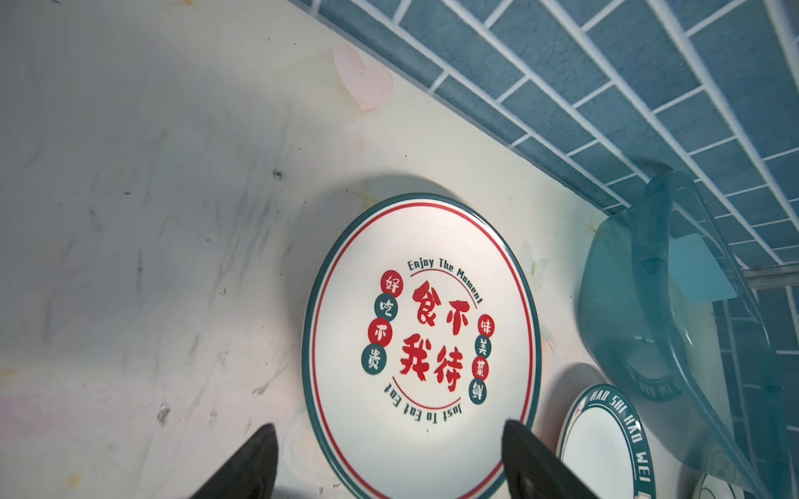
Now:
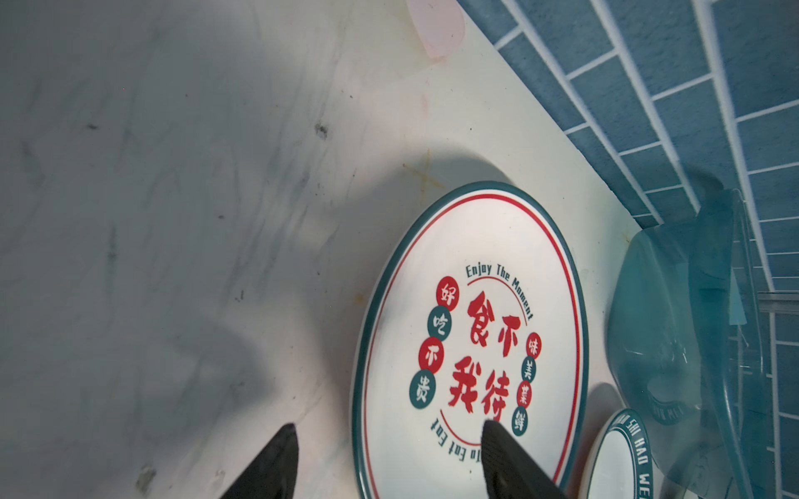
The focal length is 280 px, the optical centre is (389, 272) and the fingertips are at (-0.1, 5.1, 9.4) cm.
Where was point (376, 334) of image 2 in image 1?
[319, 317]
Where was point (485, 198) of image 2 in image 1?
[414, 206]
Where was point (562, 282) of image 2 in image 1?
[506, 270]
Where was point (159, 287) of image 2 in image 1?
[168, 288]
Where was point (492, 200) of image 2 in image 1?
[421, 207]
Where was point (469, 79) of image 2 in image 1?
[401, 119]
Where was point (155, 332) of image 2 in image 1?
[166, 317]
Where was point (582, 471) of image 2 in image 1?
[556, 443]
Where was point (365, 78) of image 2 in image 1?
[310, 134]
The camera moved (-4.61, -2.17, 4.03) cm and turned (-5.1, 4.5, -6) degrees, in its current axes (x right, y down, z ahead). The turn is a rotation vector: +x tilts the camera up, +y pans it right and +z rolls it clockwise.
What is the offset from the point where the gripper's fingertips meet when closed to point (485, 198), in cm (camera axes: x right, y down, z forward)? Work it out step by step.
Same point in image 1: (414, 206)
Lens distortion: small
With the camera's turn undone = (414, 206) rotated by (5.1, -4.5, 6) degrees = (401, 181)
Disparity in x = 401 − 485 = -84 px
Pixels from centre = 401 − 389 = 12 px
Depth = (focal length × move right − pixels from centre × move ahead) ÷ disparity = (280 × (-4.61) − 12 × 4.03) ÷ (-84) = (-1290.8 − 48.36) ÷ (-84) = -1339.16 ÷ (-84) = 15.9 cm
Right of the camera ≈ 5.5 cm
Down from the camera ≈ -4.0 cm
From the fingertips = (right, down, depth) − fingertips = (5.5, -4.0, 15.9) − (-0.1, 5.1, 9.4) = (5.6, -9.1, 6.5) cm
Between the fingers? no
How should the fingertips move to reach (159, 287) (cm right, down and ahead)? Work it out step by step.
Same point in image 1: (168, 288)
Lens distortion: small
With the camera's turn undone = (168, 288) rotated by (5.1, -4.5, 6) degrees = (130, 237)
Disparity in y = 237 − 287 = -50 px
Pixels from centre = 237 − 272 = -35 px
Depth = (focal length × move down − pixels from centre × move ahead) ÷ disparity = (280 × (-2.17) − (-35) × 4.03) ÷ (-50) = (-607.6 − (-141.05)) ÷ (-50) = -466.55 ÷ (-50) = 9.3 cm
Right of the camera = (x − centre x) × depth ÷ focal length = (159 − 389) × 9.3 ÷ 280 = -7.6 cm
Down from the camera = (y − centre y) × depth ÷ focal length = (287 − 272) × 9.3 ÷ 280 = 0.5 cm
From the fingertips = (right, down, depth) − fingertips = (-7.6, 0.5, 9.3) − (-0.1, 5.1, 9.4) = (-7.5, -4.6, -0.1) cm
Between the fingers? no
